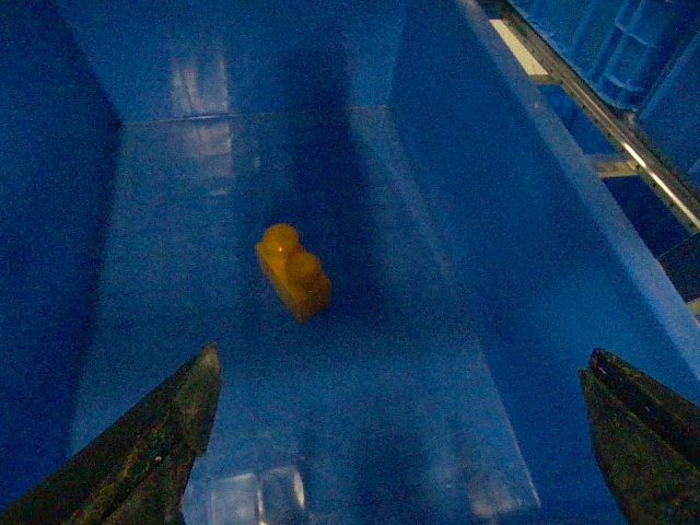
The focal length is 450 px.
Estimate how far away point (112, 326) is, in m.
0.35
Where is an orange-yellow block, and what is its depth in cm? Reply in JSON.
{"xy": [292, 268], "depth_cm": 33.6}
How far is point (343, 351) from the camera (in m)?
0.35
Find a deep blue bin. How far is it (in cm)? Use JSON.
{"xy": [383, 126], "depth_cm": 50.9}
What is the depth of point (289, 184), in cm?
45.2
